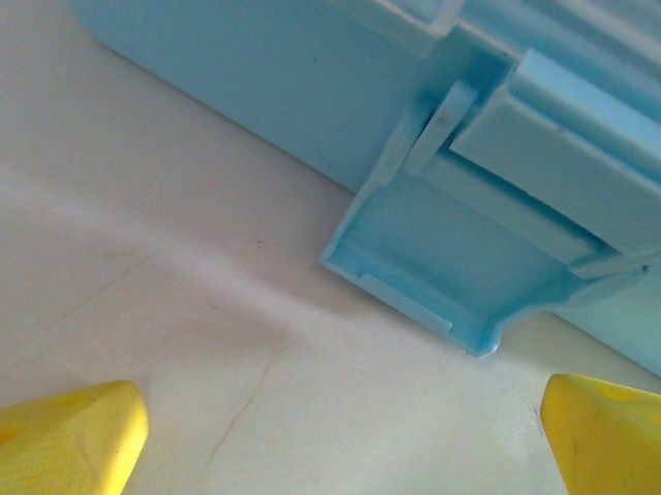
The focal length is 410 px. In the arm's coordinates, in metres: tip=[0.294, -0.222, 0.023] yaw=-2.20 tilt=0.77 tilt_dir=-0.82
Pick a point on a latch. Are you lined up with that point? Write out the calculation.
Latch: at (434, 259)
Going straight down, the gripper lands at: (333, 396)
Offset right in the picture ≈ 0.021 m
Offset up in the picture ≈ 0.030 m
Picture right, in the arm's axes = (cos(yaw), sin(yaw)) = (cos(-2.20), sin(-2.20)) = (-0.589, -0.808)
Picture up, in the arm's axes = (-sin(yaw), cos(yaw)) = (0.808, -0.589)
Move = offset right × picture right + offset up × picture up = 0.021 × (-0.589, -0.808) + 0.030 × (0.808, -0.589) = (0.012, -0.035) m
New position = tip + move = (0.294, -0.222) + (0.012, -0.035) = (0.306, -0.257) m
Length of the move = √(0.012² + (-0.035)²) = 0.037 m
Lined up (within 0.02 m)? 0.037 ≥ 0.02, so no
